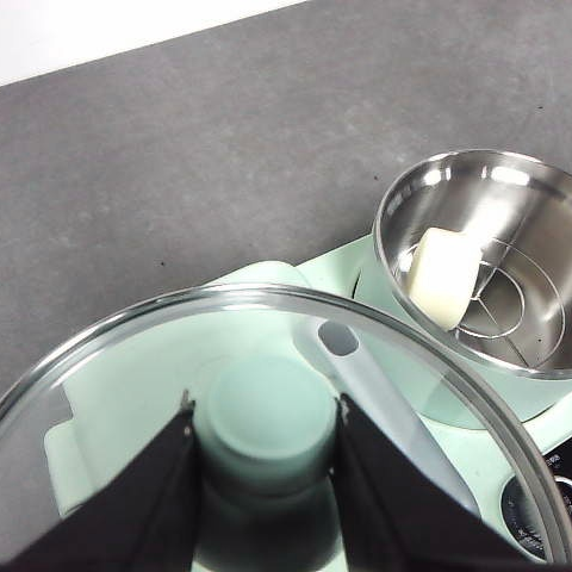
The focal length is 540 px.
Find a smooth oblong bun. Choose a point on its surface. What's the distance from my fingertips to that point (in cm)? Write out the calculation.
Where the fingertips would meet: at (267, 395), depth ≈ 13.3 cm
Smooth oblong bun: at (442, 277), depth ≈ 32.5 cm
Ahead = object depth - fingertip depth = 32.5 - 13.3 = 19.2 cm
Right of the fingertips ≈ 10.5 cm
Down from the fingertips ≈ -3.3 cm
Distance = sqrt(ahead^2 + right^2 + down^2) = sqrt(19.2^2 + 10.5^2 + (-3.3)^2) = 22.1 cm
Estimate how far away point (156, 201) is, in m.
0.499
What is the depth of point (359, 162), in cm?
54.2
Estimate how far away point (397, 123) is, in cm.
57.6
